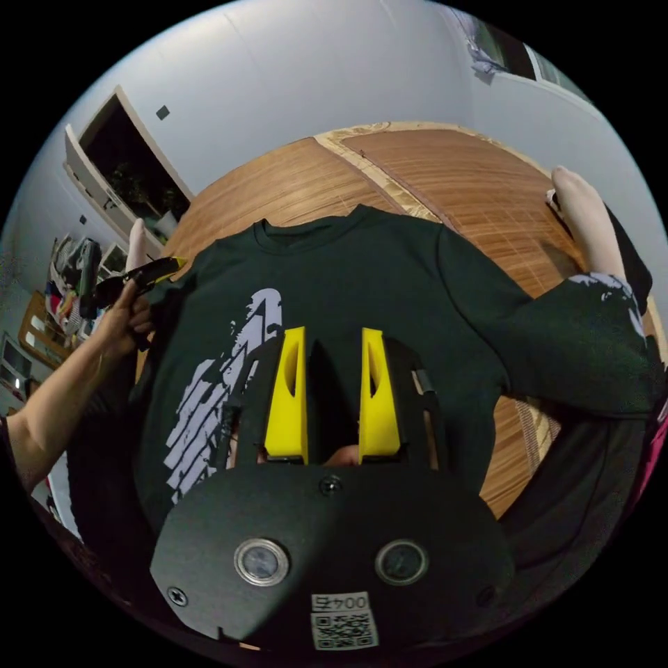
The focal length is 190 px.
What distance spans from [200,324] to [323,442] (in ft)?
0.95

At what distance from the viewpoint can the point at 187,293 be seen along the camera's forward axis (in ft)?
1.15

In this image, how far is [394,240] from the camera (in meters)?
0.25

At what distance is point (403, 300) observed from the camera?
212mm

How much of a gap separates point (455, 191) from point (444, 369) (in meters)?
0.38

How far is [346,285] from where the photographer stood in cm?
24.3

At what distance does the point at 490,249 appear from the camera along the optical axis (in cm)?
21.4

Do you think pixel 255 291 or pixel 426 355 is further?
pixel 255 291

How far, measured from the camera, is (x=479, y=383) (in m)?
0.15

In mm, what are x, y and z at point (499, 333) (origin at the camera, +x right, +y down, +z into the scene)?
(167, -5, 158)

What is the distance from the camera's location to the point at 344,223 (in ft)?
0.95

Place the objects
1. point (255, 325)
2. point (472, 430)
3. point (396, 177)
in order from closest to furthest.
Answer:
point (472, 430)
point (255, 325)
point (396, 177)

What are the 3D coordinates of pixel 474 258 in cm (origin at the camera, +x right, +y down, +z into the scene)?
(17.9, -10.3, 20.1)

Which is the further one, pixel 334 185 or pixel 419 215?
pixel 334 185

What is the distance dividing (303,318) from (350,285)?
72 millimetres

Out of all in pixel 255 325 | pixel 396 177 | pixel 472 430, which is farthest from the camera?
pixel 396 177

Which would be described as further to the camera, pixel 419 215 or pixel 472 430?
pixel 419 215

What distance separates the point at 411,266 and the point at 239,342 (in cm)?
25.4

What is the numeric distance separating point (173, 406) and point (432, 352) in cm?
38.6

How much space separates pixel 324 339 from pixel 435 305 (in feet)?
0.43

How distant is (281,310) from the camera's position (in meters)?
0.26

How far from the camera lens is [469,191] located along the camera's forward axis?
0.915 ft

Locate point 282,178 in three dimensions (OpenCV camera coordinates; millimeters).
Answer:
(-185, -542, 513)
